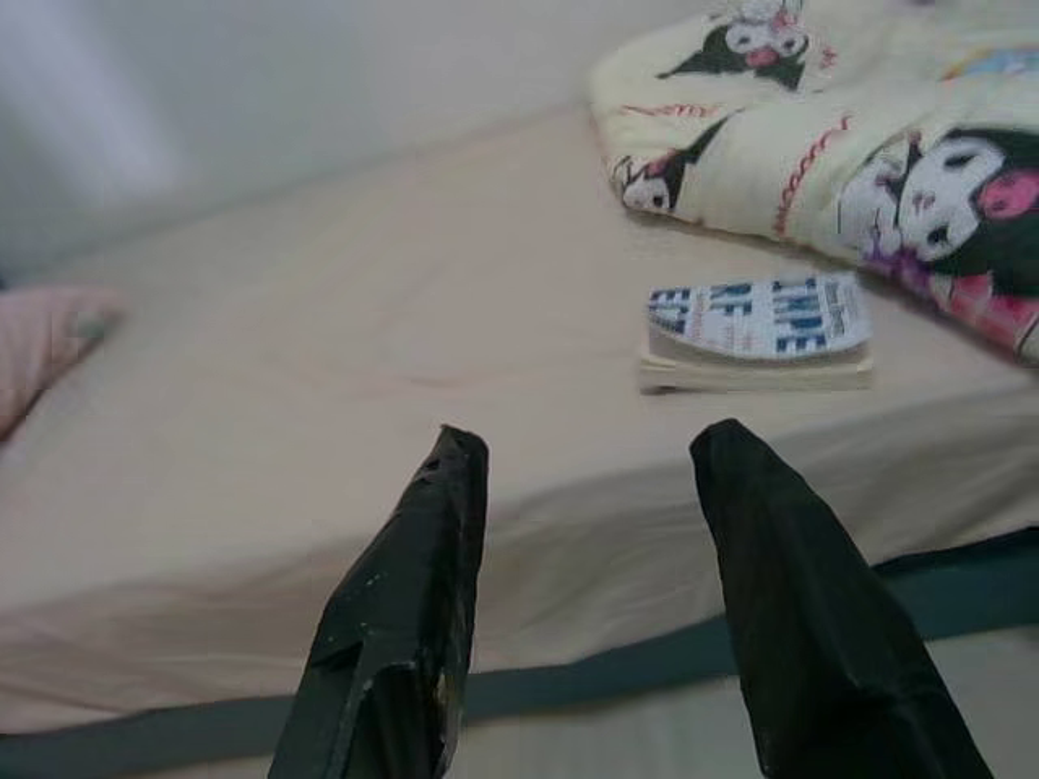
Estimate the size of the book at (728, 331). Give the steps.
Real span ≈ 19.3 cm
Edges: (646, 333), (870, 330)
Span in the image = √((870 − 646)² + (333 − 330)²) = 224 px
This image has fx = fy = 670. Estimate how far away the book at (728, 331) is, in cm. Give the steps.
Distance = focal length × real span ÷ span in the image = 670 × 19.3 ÷ 224 = 57.7 cm
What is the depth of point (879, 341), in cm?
58.9
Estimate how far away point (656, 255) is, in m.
0.776
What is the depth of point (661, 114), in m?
0.908
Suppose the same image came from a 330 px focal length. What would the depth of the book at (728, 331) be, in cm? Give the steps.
Distance = focal length × real span ÷ span in the image = 330 × 19.3 ÷ 224 = 28.4 cm
